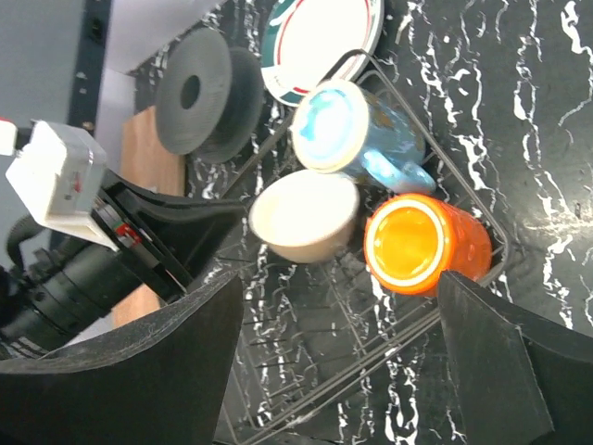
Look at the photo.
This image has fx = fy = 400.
The gripper's remaining advance to be level with the bowl at pixel (303,210) is 0.20 m.
The left/right displacement of the rack at pixel (320,342) relative to the tool tip is 0.02 m left.
In the photo, the blue mug at pixel (355,138) is found to the right of the gripper.
Depth-wise, along the approach, the blue mug at pixel (355,138) lies in front of the fingers by 0.19 m.
The lateral shift required before the jaws line up with the bowl at pixel (303,210) is 0.03 m left.
Laterally, the orange cup at pixel (425,240) lies away from the gripper tips by 0.07 m right.
